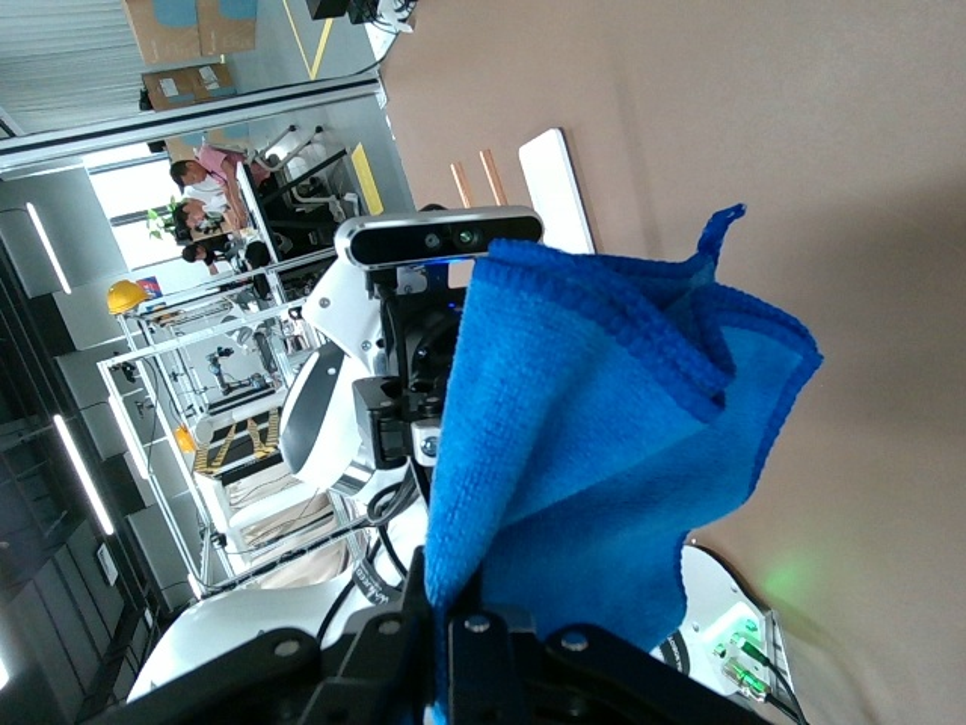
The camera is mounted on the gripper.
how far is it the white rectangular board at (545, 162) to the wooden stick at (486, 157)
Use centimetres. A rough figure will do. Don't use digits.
nine centimetres
